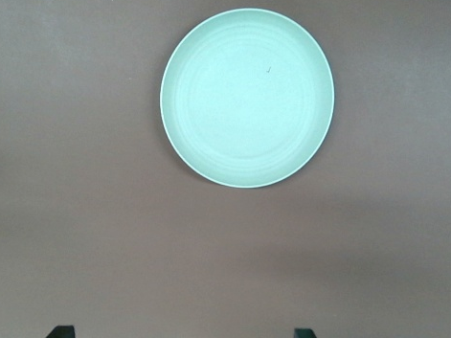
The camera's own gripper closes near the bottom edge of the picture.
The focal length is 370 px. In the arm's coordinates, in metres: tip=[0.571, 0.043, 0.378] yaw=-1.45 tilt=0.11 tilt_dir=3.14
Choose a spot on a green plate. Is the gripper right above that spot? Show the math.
Green plate: pixel (247, 97)
Where the gripper would land: (205, 184)
Offset right in the picture ≈ 0.059 m
Offset up in the picture ≈ 0.120 m
Picture right, in the arm's axes = (cos(yaw), sin(yaw)) = (cos(-1.45), sin(-1.45)) = (0.121, -0.993)
Picture up, in the arm's axes = (-sin(yaw), cos(yaw)) = (0.993, 0.121)
Move = offset right × picture right + offset up × picture up = 0.059 × (0.121, -0.993) + 0.120 × (0.993, 0.121) = (0.126, -0.044) m
Goal = tip + move = (0.571, 0.043) + (0.126, -0.044) = (0.697, -0.001) m
Distance to move = √(0.126² + (-0.044)²) = 0.133 m
Lined up (within 0.02 m)? 0.133 ≥ 0.02, so no
